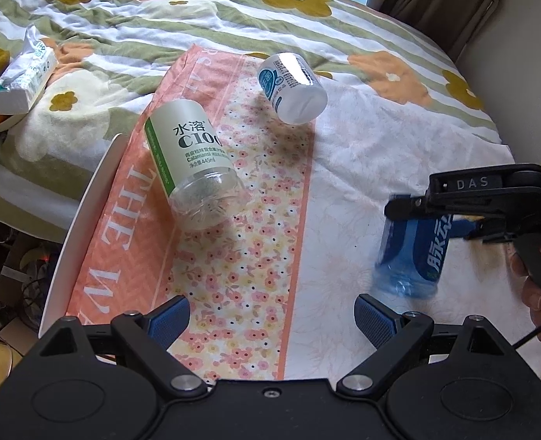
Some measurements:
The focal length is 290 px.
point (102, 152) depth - 0.47 m
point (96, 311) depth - 0.20 m
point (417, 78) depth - 0.80 m
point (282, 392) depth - 0.06 m
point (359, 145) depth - 0.34 m
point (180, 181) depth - 0.21 m
